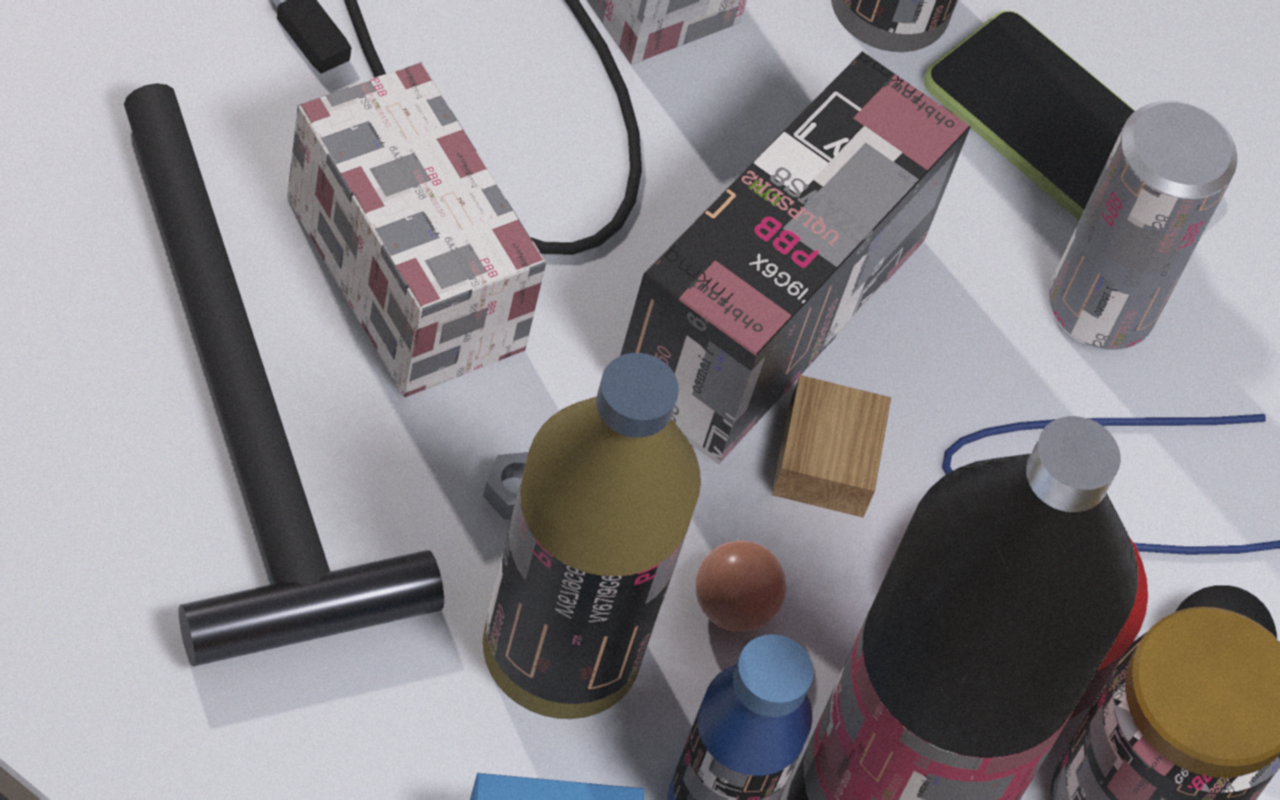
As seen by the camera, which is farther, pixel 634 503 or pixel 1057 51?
pixel 1057 51

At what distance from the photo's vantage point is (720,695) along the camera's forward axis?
52.92 inches

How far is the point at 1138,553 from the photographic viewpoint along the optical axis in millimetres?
1472

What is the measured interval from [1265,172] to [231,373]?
530 mm

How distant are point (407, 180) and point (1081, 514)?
41.8 cm

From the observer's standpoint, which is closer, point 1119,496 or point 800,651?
point 800,651

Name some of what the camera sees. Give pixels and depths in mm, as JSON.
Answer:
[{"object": "ball", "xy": [740, 586], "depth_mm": 1445}]

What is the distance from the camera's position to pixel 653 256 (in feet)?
5.163

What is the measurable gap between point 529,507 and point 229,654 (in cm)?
16.8

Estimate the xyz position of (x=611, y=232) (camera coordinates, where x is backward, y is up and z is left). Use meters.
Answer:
(-1.571, 0.078, 0.013)

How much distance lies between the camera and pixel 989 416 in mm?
1556

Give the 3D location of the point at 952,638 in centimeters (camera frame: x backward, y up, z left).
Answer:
(-122.4, -8.7, -11.4)

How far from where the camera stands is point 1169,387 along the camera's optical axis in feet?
5.186

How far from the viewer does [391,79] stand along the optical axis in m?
1.512

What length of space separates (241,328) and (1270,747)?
484 millimetres

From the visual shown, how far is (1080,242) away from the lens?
1543 mm

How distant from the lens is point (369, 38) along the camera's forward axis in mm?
1607

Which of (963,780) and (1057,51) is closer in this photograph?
(963,780)
